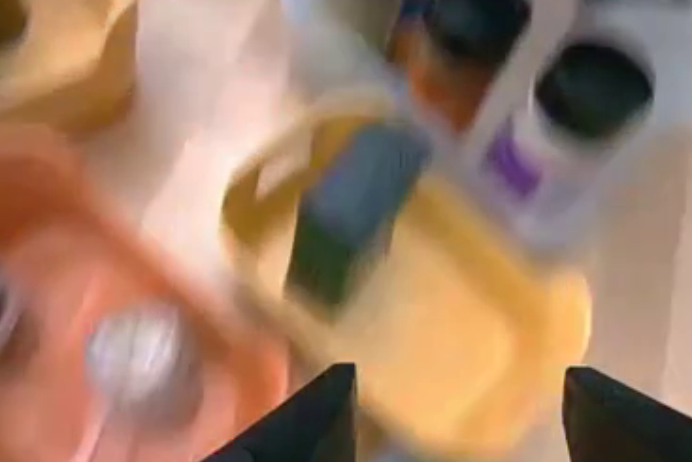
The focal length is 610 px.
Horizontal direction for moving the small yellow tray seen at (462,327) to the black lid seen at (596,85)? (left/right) Right.
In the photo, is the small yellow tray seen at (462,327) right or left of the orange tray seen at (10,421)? Right.
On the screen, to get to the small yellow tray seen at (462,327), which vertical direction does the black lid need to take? Down.
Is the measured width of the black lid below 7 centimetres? Yes.
